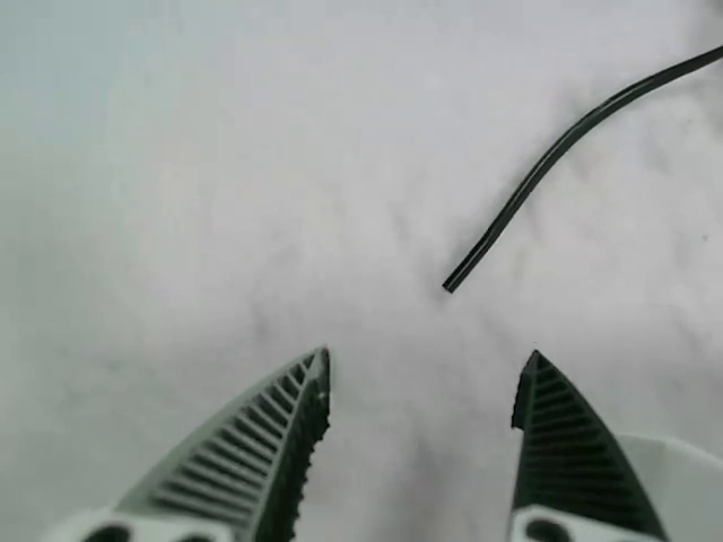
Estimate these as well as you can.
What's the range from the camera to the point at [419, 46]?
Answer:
Around 6.2 in
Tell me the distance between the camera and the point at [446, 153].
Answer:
Around 6.1 in
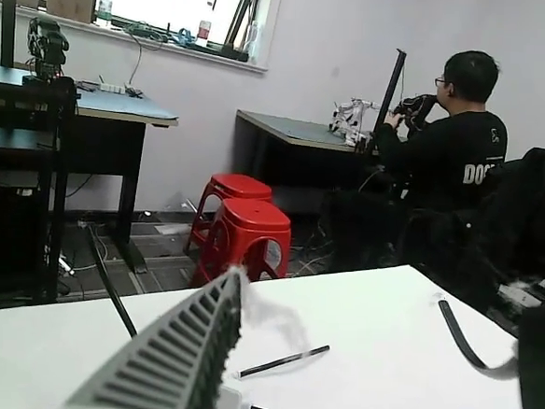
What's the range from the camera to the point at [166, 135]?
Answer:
Around 61.8 in
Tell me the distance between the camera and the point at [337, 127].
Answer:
Around 66.2 in
